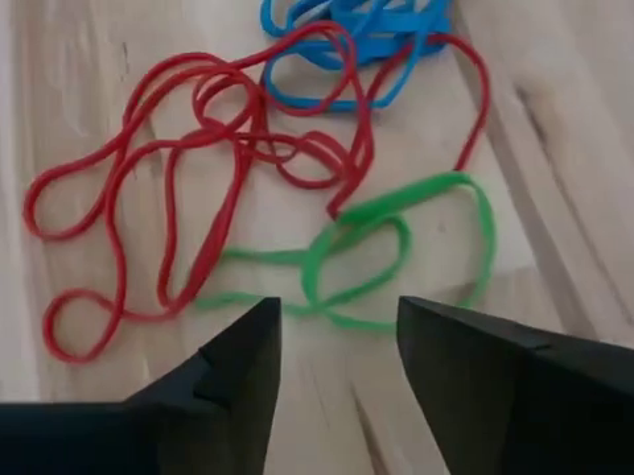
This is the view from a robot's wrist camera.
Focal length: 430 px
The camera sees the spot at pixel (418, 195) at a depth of 15 centimetres.
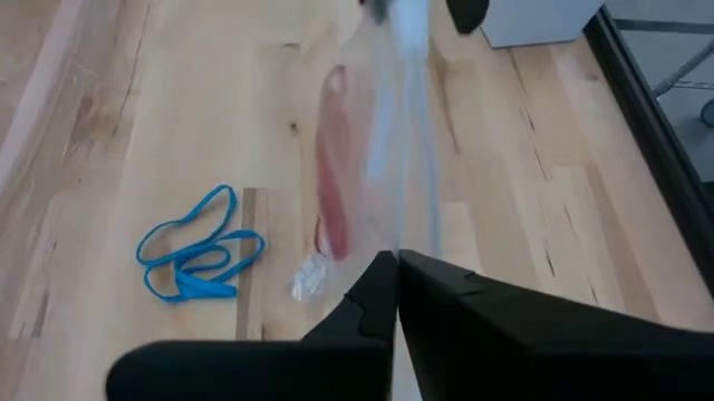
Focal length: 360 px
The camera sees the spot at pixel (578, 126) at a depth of 34 centimetres.
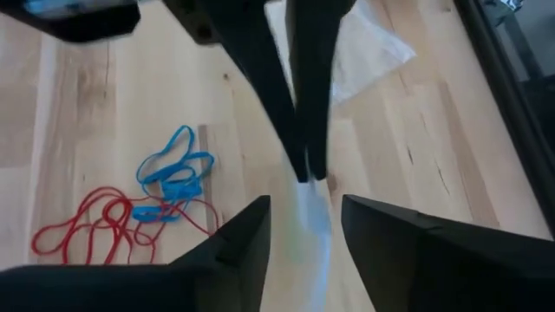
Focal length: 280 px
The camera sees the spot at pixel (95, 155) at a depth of 30 centimetres.
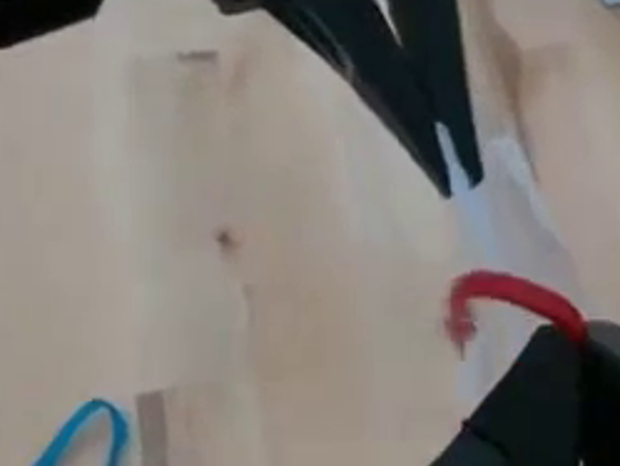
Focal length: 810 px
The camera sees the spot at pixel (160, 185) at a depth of 37 centimetres.
